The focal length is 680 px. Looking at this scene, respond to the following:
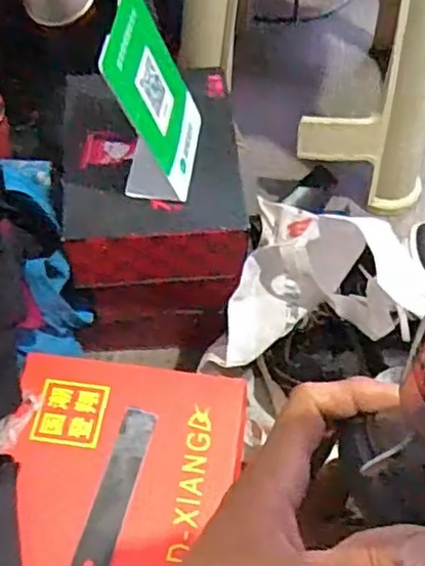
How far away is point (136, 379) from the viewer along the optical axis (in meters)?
0.649

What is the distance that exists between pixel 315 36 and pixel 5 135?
1.617ft

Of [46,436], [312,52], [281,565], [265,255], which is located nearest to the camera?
[281,565]

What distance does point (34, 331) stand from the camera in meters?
0.658

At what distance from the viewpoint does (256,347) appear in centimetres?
67.4

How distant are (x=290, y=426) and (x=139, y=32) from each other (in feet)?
1.297

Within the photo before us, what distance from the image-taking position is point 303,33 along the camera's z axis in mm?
1071

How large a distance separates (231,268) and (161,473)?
204 mm

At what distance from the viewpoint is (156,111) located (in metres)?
0.588

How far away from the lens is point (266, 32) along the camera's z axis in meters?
1.075

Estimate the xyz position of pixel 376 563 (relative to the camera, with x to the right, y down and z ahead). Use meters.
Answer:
(0.063, 0.108, 0.258)

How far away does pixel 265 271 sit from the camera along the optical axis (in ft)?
2.263

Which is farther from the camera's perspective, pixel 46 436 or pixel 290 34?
pixel 290 34

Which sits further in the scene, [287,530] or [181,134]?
[181,134]

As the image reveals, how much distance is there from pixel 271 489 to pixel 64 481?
37.2 cm

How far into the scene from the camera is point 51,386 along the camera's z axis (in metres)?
0.651

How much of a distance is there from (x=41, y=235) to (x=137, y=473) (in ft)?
0.774

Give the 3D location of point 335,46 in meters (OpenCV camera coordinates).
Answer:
(0.186, -0.357, 1.063)

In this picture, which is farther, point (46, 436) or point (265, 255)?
point (265, 255)

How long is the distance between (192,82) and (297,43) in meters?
0.398

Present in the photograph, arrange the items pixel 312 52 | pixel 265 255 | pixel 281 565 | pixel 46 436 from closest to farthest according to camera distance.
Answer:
pixel 281 565
pixel 46 436
pixel 265 255
pixel 312 52

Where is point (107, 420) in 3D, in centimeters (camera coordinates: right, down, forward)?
(-9.9, 12.9, 63.5)

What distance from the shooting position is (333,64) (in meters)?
1.067
